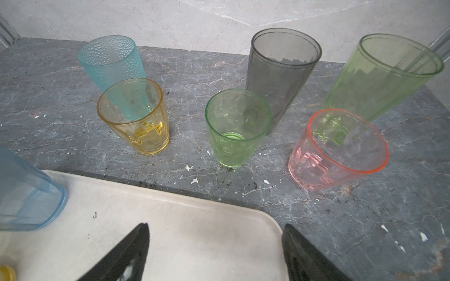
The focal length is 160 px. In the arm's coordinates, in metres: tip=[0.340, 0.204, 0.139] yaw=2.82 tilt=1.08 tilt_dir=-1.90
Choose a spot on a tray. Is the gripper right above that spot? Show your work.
Tray: at (213, 240)
Spot straight below the gripper: (213, 245)
Offset right in the picture ≈ -0.001 m
Offset up in the picture ≈ 0.005 m
Picture right, in the arm's axes = (cos(yaw), sin(yaw)) = (cos(2.82), sin(2.82)) = (-0.949, 0.316)
Picture up, in the arm's axes = (-sin(yaw), cos(yaw)) = (-0.316, -0.949)
Move = offset right × picture right + offset up × picture up = -0.001 × (-0.949, 0.316) + 0.005 × (-0.316, -0.949) = (-0.001, -0.005) m
Goal = tip + move = (0.340, 0.204) + (-0.001, -0.005) = (0.339, 0.199) m
Distance to move = √((-0.001)² + (-0.005)²) = 0.005 m
Lined up (within 0.02 m)? 0.005 < 0.02, so yes
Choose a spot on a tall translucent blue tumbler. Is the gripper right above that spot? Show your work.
Tall translucent blue tumbler: at (33, 197)
Spot straight below the gripper: (213, 245)
Offset right in the picture ≈ -0.206 m
Offset up in the picture ≈ 0.043 m
Picture right, in the arm's axes = (cos(yaw), sin(yaw)) = (cos(2.82), sin(2.82)) = (-0.949, 0.316)
Picture up, in the arm's axes = (-sin(yaw), cos(yaw)) = (-0.316, -0.949)
Move = offset right × picture right + offset up × picture up = -0.206 × (-0.949, 0.316) + 0.043 × (-0.316, -0.949) = (0.182, -0.106) m
Goal = tip + move = (0.340, 0.204) + (0.182, -0.106) = (0.522, 0.098) m
Distance to move = √(0.182² + (-0.106)²) = 0.211 m
Lined up (within 0.02 m)? 0.211 ≥ 0.02, so no
